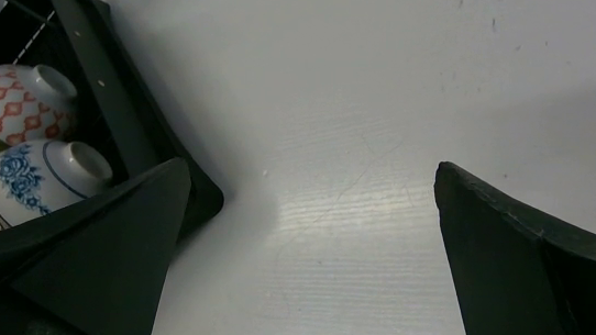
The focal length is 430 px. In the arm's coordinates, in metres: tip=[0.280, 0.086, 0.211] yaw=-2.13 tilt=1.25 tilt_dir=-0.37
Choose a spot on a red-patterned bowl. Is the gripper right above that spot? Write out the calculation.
Red-patterned bowl: pixel (23, 103)
Where the gripper would land: (457, 221)
Gap right in the picture ≈ -0.374 m
Gap up in the picture ≈ 0.115 m
Picture right, in the arm's axes = (cos(yaw), sin(yaw)) = (cos(-2.13), sin(-2.13)) = (-0.531, -0.848)
Picture up, in the arm's axes = (-sin(yaw), cos(yaw)) = (0.848, -0.531)
Move = gap right × picture right + gap up × picture up = -0.374 × (-0.531, -0.848) + 0.115 × (0.848, -0.531) = (0.296, 0.256) m
New position = tip + move = (0.280, 0.086) + (0.296, 0.256) = (0.576, 0.342) m
Distance to move = √(0.296² + 0.256²) = 0.391 m
Lined up (within 0.02 m)? 0.391 ≥ 0.02, so no
